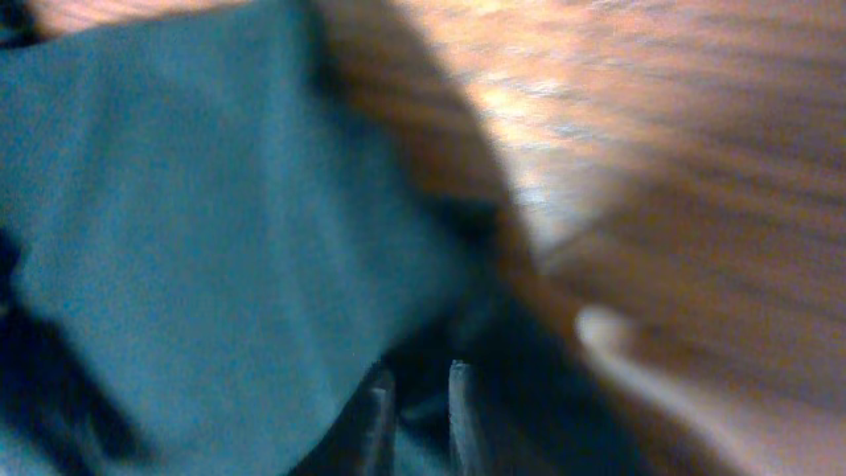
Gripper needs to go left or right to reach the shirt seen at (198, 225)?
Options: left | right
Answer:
left
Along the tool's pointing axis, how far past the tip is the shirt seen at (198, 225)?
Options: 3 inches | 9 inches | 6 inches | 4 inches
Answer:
3 inches
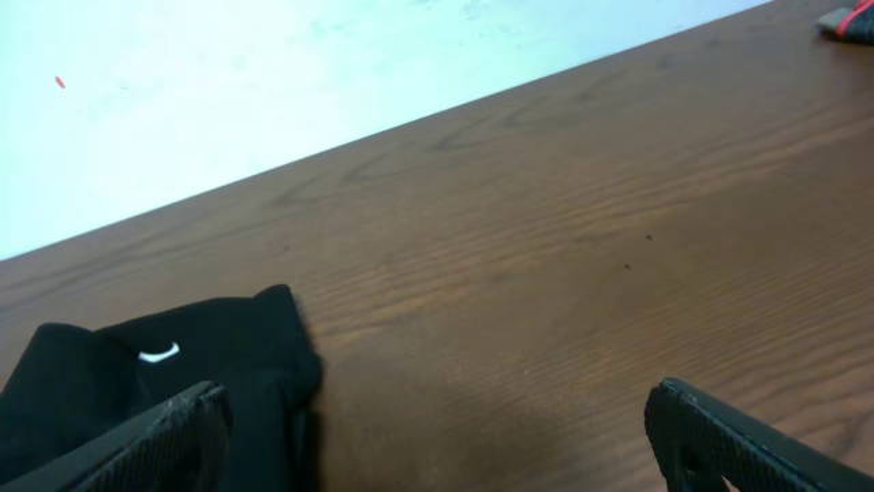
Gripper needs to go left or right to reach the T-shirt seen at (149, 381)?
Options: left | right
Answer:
left
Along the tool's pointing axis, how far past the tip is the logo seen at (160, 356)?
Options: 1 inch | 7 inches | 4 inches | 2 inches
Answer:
7 inches
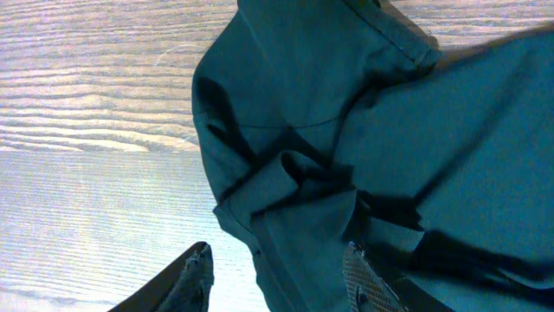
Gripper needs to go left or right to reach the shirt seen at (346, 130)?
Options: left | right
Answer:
right
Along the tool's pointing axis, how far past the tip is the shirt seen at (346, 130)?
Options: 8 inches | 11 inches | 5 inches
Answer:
5 inches
